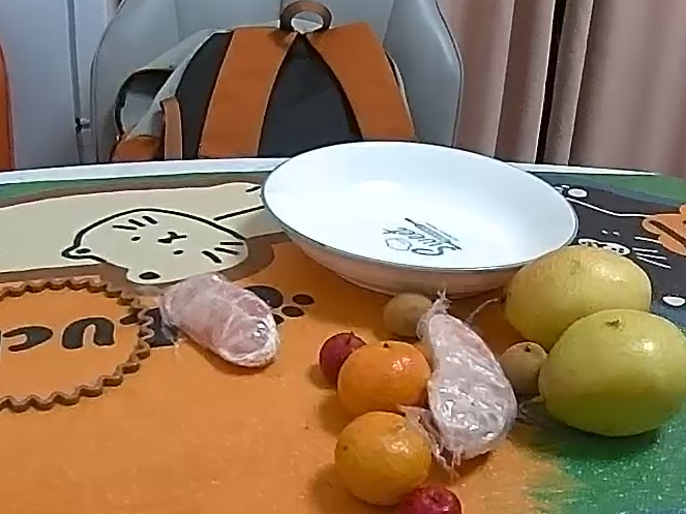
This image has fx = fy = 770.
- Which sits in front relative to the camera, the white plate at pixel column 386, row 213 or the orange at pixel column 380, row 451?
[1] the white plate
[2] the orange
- 2
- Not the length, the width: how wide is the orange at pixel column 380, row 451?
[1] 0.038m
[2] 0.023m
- 1
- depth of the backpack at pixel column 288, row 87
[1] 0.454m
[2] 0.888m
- 2
